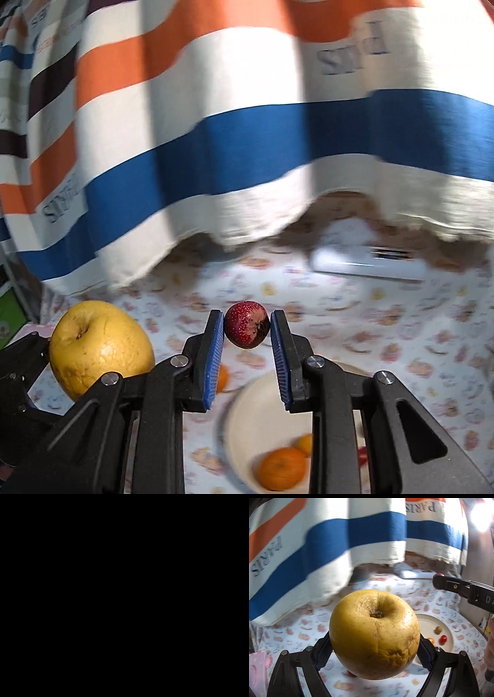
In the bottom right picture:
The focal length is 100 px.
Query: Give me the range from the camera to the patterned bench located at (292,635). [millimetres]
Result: 250
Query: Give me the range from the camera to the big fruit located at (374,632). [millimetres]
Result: 58
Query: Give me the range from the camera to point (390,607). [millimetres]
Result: 78
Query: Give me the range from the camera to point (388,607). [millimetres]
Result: 79
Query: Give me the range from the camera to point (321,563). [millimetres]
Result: 121
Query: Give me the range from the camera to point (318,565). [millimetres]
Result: 121
